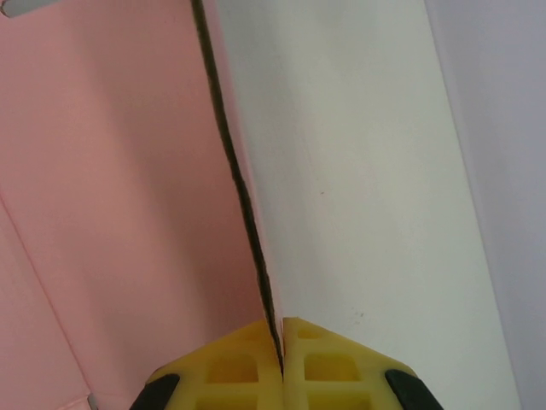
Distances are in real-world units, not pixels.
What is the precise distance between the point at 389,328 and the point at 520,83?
12.12 inches

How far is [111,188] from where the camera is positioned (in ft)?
0.533

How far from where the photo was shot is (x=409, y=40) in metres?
0.355

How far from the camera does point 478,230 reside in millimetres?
431

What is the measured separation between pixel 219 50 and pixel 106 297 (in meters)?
0.156

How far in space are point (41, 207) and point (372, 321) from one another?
10.09 inches

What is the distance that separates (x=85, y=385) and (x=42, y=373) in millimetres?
19

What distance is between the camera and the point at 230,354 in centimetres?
7.3

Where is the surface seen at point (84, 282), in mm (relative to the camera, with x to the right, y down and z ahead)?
(-88, 36, 154)

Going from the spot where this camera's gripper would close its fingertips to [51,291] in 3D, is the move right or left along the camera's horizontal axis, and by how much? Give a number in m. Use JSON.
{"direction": "left", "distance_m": 0.100}

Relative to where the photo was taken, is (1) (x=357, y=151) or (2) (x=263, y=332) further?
(1) (x=357, y=151)

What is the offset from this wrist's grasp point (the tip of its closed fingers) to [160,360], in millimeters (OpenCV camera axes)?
(-60, 45, 77)

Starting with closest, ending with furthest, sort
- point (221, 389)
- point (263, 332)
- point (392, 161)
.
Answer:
point (221, 389) → point (263, 332) → point (392, 161)

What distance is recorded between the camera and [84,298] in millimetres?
153

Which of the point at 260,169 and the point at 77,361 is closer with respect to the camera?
the point at 77,361

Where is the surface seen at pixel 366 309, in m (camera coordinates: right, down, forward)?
(0.078, 0.090, 0.285)

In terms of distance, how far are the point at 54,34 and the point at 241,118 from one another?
0.346 ft

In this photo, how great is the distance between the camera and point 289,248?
0.236 meters

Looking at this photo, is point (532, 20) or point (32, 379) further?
point (532, 20)

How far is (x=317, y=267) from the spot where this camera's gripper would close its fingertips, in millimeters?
162

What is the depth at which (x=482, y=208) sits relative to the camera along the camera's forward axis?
17.36 inches

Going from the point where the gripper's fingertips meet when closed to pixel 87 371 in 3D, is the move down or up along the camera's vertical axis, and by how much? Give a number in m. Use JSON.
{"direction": "down", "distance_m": 0.042}

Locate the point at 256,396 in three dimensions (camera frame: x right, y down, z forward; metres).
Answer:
(-0.003, 0.035, 0.061)

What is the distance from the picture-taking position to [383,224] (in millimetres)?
307

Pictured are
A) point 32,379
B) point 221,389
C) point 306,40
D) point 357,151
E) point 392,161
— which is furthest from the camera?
point 392,161

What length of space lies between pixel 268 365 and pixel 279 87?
207 mm

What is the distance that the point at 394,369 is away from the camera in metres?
0.065
